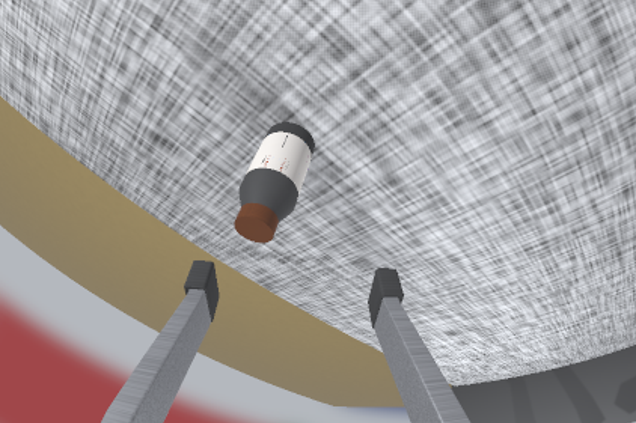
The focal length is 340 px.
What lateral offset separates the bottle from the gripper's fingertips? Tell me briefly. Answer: About 1.8 cm to the left.
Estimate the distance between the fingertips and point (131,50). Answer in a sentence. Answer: The fingertips are 26.0 cm from point (131,50).
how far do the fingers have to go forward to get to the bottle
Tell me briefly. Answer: Around 10.9 cm to go.
